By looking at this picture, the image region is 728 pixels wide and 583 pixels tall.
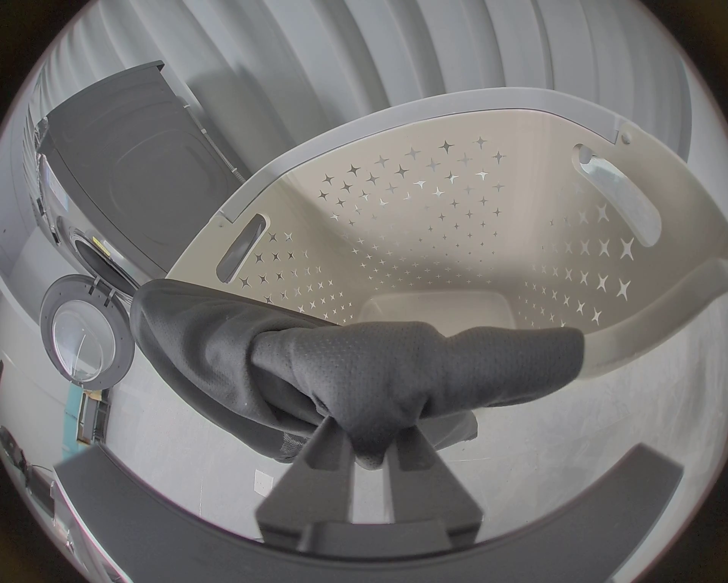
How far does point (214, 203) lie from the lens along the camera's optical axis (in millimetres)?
412

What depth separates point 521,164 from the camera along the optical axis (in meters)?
0.165

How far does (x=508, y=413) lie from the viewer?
0.800 feet

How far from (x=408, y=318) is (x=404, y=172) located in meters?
0.284

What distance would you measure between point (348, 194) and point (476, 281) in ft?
0.925

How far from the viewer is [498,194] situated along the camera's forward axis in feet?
0.685

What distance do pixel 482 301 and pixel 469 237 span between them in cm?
15.1

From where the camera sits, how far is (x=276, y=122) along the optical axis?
48.0cm

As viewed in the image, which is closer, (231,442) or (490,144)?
(490,144)

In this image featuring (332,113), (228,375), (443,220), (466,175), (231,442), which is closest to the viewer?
(228,375)

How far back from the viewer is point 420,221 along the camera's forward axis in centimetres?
28.3

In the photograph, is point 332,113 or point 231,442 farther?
point 332,113

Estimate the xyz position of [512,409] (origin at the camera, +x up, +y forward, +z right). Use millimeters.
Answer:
(-195, 245, 242)

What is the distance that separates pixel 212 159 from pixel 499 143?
65.1 cm

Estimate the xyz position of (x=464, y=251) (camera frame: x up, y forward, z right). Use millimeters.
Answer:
(66, 305, 166)

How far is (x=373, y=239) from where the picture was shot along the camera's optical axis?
33.6 centimetres

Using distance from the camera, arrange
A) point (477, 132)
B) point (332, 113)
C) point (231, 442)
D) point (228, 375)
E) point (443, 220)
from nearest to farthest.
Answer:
point (228, 375) < point (477, 132) < point (443, 220) < point (231, 442) < point (332, 113)

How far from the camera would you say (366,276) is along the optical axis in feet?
1.378

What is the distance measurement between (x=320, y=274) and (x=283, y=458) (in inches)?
10.92

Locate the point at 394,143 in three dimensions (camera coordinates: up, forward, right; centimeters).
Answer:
(17.5, 20.0, 3.5)

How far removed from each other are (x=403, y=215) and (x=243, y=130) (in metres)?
0.687

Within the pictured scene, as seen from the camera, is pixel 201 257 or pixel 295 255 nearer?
pixel 201 257

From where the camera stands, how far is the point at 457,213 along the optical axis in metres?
0.254
